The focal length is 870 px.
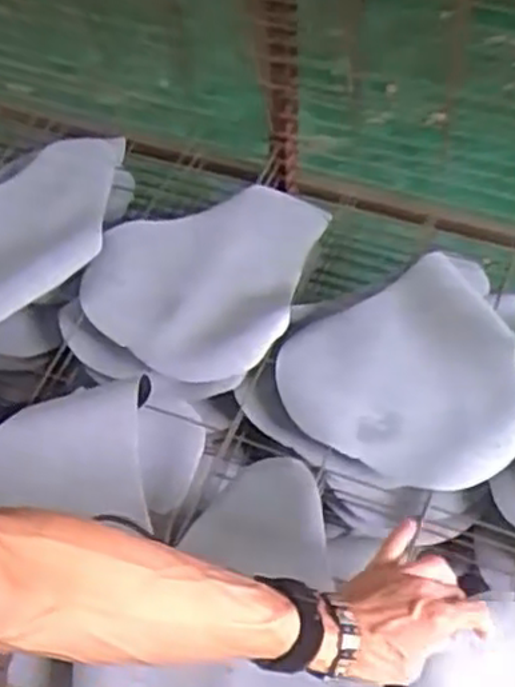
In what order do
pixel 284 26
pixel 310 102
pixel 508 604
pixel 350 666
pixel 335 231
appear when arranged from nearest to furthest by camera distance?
1. pixel 350 666
2. pixel 508 604
3. pixel 284 26
4. pixel 310 102
5. pixel 335 231

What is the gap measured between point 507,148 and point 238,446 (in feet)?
1.409

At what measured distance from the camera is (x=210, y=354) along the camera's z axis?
895mm

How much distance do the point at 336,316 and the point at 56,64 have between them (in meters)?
0.500

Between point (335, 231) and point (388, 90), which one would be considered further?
point (335, 231)

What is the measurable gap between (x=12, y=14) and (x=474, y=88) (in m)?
0.544

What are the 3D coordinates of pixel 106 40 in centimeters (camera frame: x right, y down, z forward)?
(-17.0, -33.6, 101.9)

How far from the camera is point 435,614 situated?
1.991ft

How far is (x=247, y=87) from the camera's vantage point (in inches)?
39.81

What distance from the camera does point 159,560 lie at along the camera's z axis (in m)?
0.480

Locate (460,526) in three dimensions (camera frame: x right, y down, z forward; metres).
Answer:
(0.197, 0.177, 0.826)

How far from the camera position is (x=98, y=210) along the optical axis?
103.0 centimetres

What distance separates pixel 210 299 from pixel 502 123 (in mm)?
352

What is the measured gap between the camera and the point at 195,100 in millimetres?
1071

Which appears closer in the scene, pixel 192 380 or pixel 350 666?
pixel 350 666

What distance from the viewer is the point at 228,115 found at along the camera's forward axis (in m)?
1.071

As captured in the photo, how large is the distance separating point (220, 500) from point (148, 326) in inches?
8.31

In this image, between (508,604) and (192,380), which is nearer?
(508,604)

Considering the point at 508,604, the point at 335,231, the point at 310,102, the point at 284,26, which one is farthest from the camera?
the point at 335,231

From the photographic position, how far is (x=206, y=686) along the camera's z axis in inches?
27.10

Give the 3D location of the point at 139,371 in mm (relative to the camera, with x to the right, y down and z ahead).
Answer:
(-123, 31, 906)

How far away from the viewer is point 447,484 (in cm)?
79.8

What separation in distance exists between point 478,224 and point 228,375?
0.388 meters
